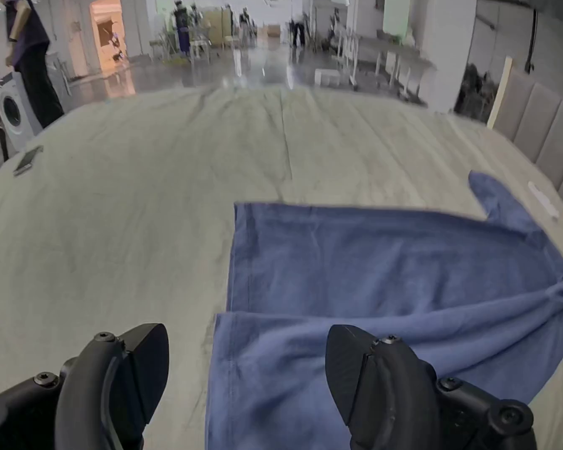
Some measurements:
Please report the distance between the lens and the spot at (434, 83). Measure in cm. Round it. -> Approx. 233 centimeters.
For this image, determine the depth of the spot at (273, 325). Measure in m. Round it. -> Approx. 0.20 meters.
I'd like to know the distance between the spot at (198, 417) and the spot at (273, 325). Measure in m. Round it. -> Approx. 0.10 meters.
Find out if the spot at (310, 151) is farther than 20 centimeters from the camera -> Yes.
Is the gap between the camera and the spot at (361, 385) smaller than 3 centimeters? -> No.
